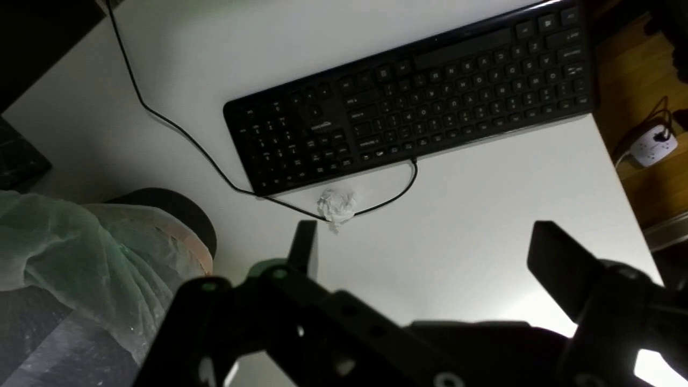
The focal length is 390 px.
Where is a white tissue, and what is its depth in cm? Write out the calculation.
Position in the image: (337, 200)
Edges: (318, 205), (354, 211)
Span in pixels = √((354 − 318)² + (211 − 205)²) = 36 px
Real span ≈ 5.4 cm
Depth = focal length × real span / span in pixels = 390 × 5.4 / 36 = 58.5 cm
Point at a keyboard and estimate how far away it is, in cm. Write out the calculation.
Position in the image: (493, 78)
Edges: (235, 143), (590, 50)
Span in pixels = √((590 − 235)² + (143 − 50)²) = 367 px
Real span ≈ 44.5 cm
Depth = focal length × real span / span in pixels = 390 × 44.5 / 367 = 47.3 cm
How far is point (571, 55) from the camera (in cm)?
44.7
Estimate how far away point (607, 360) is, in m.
0.07
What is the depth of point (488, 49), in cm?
45.5
